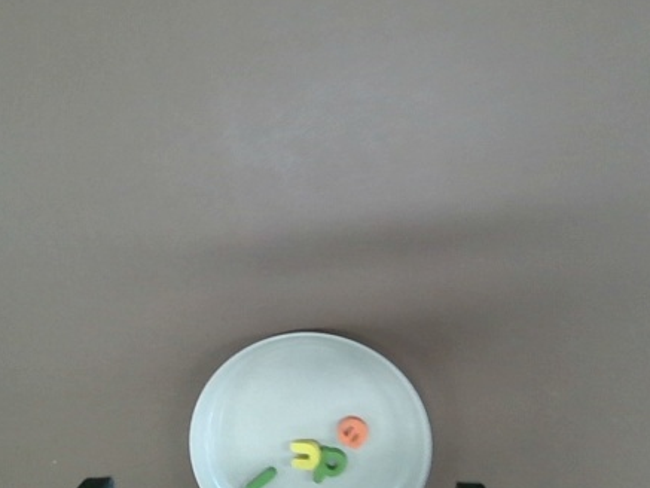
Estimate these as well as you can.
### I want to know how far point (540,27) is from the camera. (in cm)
~44.3 centimeters.

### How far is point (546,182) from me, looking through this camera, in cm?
~45.5 centimeters.

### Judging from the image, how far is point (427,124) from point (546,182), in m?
~0.104 meters.

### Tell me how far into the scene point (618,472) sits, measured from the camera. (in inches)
~18.8 inches.

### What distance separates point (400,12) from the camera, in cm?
~44.6 centimeters.

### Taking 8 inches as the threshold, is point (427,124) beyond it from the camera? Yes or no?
Yes.

